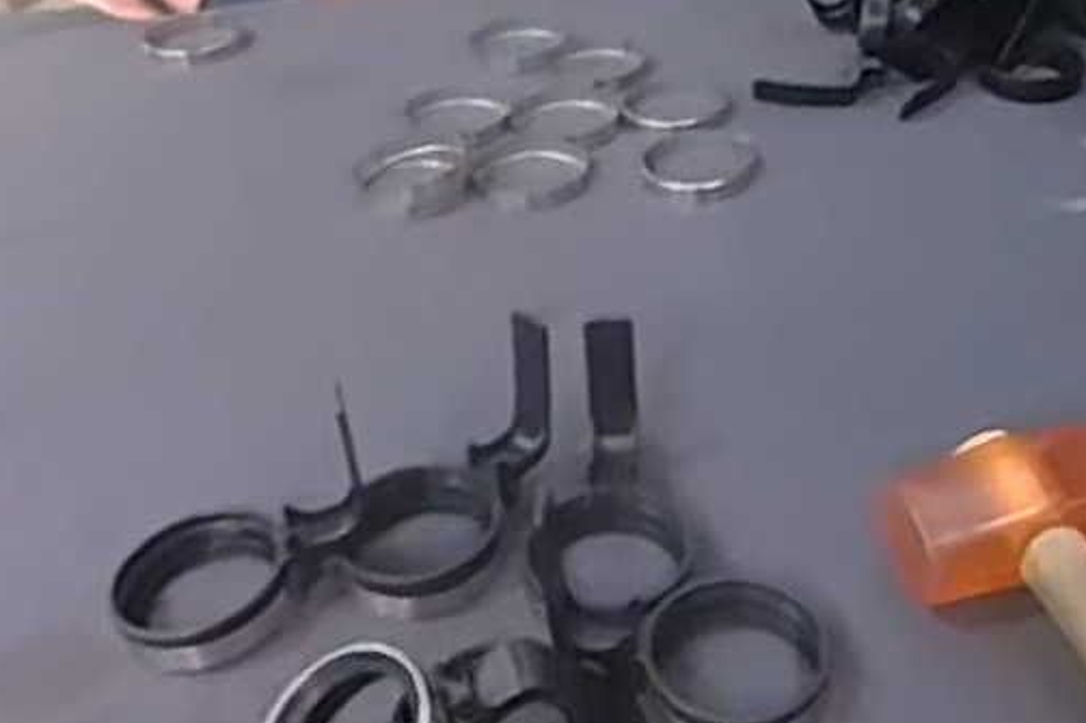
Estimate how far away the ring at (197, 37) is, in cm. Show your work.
Edges: (147, 54), (250, 29)
Real size ≈ 7.7 cm
Size in pixels = √((250 - 147)² + (54 - 29)²) = 106 px
Focal length ≈ 1470 px
Depth = focal length · real size / size in pixels = 1470 · 7.7 / 106 = 106.8 cm
